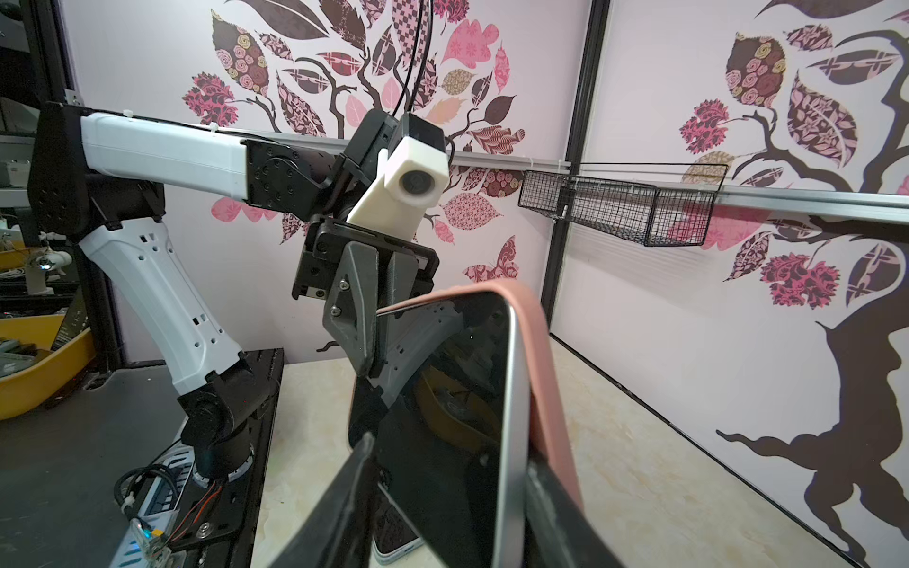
[request] My hand camera: how far up or down to the phone at pixel 458,393 from my aim (cm)?
[reply] A correction of 1.4 centimeters up.
[request] how far forward along the tool axis is the phone at pixel 458,393 relative to the finger tips
[cm]
[reply] Around 0.9 centimeters to go.
[request] In which direction and by how much should the end effector translate sideways to align with the phone at pixel 458,393 (cm)?
[reply] Just about 0.4 centimeters to the right.
